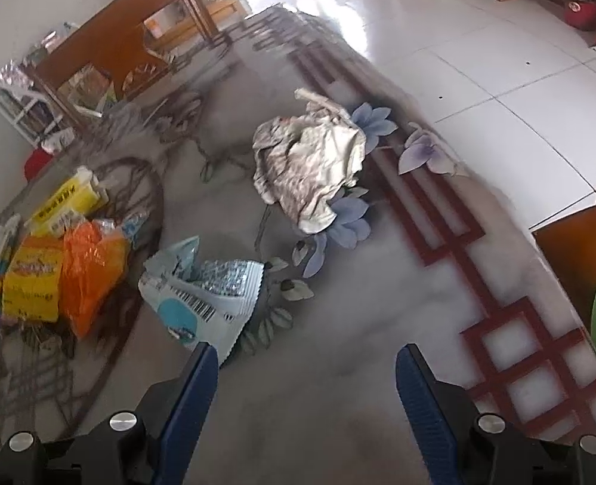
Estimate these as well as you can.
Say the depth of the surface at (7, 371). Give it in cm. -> 33.5 cm.
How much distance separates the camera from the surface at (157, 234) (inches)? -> 12.8 in.
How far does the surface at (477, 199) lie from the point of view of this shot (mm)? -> 207 mm.
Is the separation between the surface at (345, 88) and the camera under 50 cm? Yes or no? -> Yes.
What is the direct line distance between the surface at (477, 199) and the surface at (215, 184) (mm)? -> 223 mm.
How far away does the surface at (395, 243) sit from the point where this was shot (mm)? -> 215 mm.
